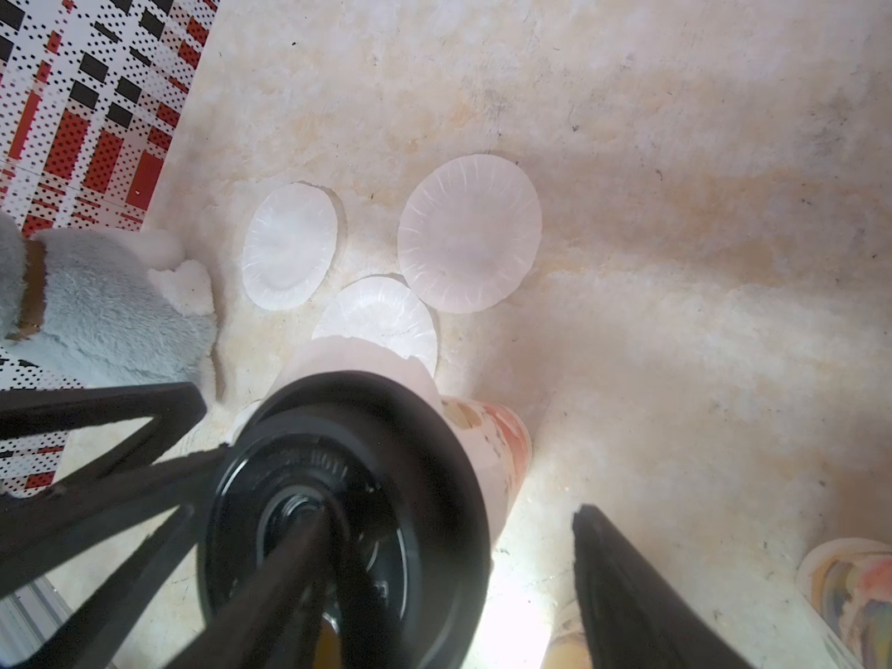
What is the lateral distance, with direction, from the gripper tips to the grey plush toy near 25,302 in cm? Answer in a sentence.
The horizontal offset in the image from the tool tip to the grey plush toy near 25,302 is 31.7 cm to the left.
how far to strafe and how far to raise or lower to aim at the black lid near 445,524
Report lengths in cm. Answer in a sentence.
Relative to where the gripper currently aims, the black lid near 445,524 lies 0.1 cm to the left and 0.9 cm up.
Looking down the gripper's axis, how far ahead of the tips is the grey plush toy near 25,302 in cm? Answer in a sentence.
The approach depth from the fingertips to the grey plush toy near 25,302 is about 19.1 cm.
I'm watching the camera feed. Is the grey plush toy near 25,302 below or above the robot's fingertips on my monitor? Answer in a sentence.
The grey plush toy near 25,302 appears above the robot's fingertips in the camera image.
